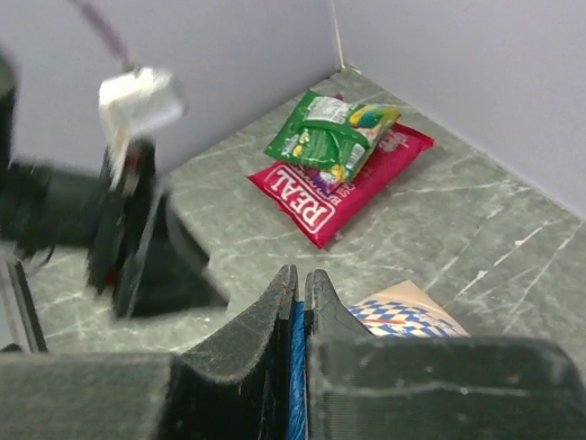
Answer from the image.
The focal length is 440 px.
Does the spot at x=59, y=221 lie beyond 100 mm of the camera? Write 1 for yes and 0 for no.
1

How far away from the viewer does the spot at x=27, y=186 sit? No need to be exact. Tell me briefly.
274 mm from the camera.

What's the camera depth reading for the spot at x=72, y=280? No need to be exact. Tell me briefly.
The spot at x=72, y=280 sits about 720 mm away.

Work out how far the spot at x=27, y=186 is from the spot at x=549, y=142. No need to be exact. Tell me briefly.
About 593 mm, straight-line.

